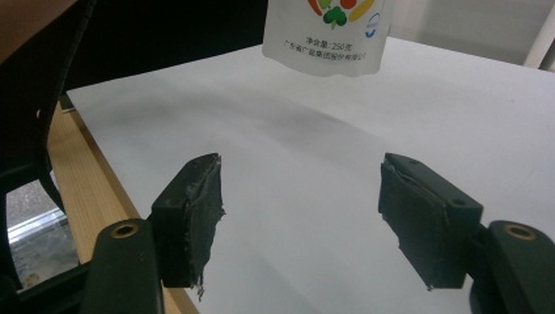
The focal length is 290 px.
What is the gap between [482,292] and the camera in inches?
2.53

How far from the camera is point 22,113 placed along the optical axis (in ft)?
1.156

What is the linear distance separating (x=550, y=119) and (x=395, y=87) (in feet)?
0.487

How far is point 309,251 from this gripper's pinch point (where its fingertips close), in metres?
0.076

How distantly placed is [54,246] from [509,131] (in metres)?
1.217

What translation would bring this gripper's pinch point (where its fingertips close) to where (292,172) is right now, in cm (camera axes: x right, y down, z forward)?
(0.3, 0.5, 11.2)

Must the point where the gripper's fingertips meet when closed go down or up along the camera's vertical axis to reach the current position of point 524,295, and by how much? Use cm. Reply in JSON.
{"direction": "down", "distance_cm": 1.7}

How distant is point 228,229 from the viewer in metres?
0.182

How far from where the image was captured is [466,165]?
8.94 inches

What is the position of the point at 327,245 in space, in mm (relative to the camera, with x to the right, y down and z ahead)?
(31, 53, 171)

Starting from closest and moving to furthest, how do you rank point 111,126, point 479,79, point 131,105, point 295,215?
point 295,215
point 111,126
point 131,105
point 479,79

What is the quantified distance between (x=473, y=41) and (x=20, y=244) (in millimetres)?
2120

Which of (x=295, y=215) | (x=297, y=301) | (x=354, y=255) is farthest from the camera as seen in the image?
(x=295, y=215)

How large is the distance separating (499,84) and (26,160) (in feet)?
1.818

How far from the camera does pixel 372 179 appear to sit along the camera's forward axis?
8.49 inches

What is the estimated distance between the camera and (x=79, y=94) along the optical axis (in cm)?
34.2

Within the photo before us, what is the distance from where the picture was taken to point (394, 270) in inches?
6.23

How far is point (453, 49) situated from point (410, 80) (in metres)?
1.482

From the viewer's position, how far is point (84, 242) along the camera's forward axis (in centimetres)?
18.8

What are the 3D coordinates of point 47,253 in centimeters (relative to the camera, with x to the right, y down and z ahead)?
(-74.8, 31.5, 92.1)

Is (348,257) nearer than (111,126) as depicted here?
Yes

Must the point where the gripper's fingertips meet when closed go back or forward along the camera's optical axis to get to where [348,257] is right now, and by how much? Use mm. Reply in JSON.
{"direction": "forward", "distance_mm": 53}

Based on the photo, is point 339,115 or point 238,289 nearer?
point 238,289

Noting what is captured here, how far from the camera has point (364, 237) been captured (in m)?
0.175

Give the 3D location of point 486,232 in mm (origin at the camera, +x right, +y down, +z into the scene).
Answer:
(49, 18, 67)

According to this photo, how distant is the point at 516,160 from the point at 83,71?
1.729ft

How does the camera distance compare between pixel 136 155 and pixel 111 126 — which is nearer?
pixel 136 155
